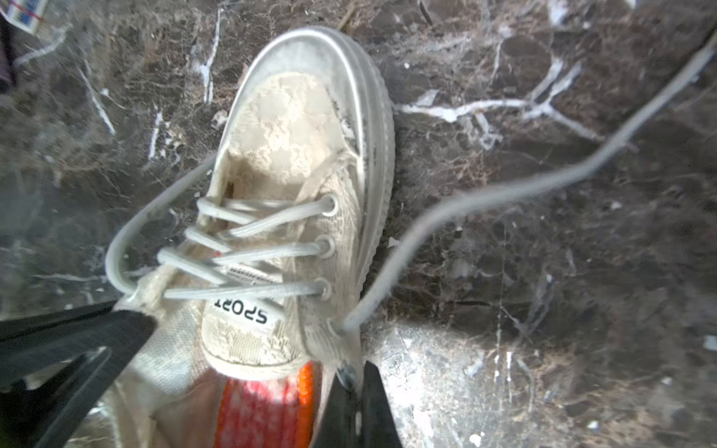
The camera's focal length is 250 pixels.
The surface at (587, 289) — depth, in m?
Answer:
around 0.127 meters
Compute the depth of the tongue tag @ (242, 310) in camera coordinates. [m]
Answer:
around 0.109 meters
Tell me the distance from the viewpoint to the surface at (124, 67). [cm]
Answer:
around 23.2 centimeters
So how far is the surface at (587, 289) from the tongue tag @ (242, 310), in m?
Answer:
around 0.168 meters
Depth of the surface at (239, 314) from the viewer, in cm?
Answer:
around 10.9 centimeters
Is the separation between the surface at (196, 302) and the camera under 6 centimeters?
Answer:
no
